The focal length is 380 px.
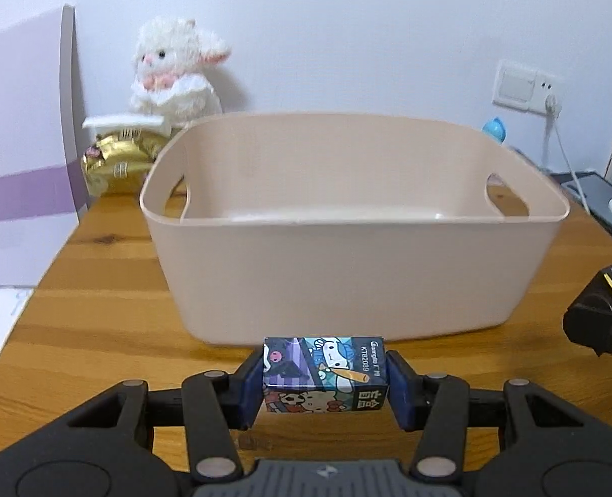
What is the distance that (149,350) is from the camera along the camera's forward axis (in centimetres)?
26.4

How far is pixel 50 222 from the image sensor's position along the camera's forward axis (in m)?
0.59

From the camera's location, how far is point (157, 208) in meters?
0.24

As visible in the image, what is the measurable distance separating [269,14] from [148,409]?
61.7 centimetres

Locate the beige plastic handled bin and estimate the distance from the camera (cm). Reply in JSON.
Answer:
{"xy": [352, 221], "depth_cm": 18.9}

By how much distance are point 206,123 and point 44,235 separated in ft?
1.66

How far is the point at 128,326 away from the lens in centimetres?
28.2

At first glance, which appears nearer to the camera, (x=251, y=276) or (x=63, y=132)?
(x=251, y=276)

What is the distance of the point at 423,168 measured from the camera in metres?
0.39

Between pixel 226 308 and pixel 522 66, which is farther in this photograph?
pixel 522 66

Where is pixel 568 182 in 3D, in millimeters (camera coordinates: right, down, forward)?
(540, -146, 634)

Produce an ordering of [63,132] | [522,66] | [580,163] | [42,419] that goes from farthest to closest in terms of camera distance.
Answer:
[580,163] → [522,66] → [63,132] → [42,419]

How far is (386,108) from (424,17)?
18.5 centimetres

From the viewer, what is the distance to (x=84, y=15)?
0.49 meters

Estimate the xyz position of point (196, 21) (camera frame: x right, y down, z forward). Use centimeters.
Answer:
(-18.6, -37.9, 52.7)

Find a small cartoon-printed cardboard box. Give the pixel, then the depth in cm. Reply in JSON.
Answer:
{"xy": [325, 373], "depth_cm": 13.3}

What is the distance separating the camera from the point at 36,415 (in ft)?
0.67

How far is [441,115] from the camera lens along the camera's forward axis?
64.6 cm

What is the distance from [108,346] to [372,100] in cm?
57.1
